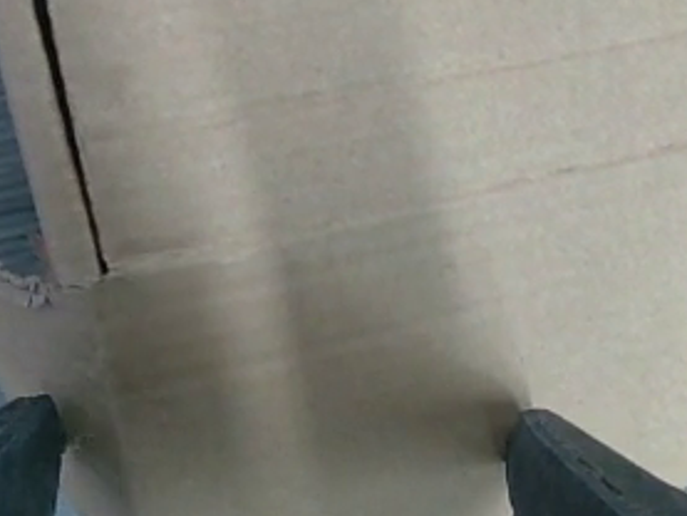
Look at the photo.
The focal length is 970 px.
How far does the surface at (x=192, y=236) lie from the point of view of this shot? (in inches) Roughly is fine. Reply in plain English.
The surface at (x=192, y=236) sits 5 inches from the camera.
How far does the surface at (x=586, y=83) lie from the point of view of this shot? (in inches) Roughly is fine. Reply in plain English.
The surface at (x=586, y=83) sits 6 inches from the camera.
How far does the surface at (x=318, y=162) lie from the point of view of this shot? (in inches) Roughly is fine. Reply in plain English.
The surface at (x=318, y=162) sits 5 inches from the camera.
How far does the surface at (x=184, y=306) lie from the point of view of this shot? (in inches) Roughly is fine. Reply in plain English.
The surface at (x=184, y=306) sits 5 inches from the camera.
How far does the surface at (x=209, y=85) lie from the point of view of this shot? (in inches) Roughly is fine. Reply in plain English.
The surface at (x=209, y=85) sits 5 inches from the camera.
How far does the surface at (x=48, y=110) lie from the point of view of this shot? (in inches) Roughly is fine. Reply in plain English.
The surface at (x=48, y=110) sits 5 inches from the camera.
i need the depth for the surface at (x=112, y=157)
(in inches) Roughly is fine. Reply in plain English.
The surface at (x=112, y=157) appears at a camera distance of 5 inches.
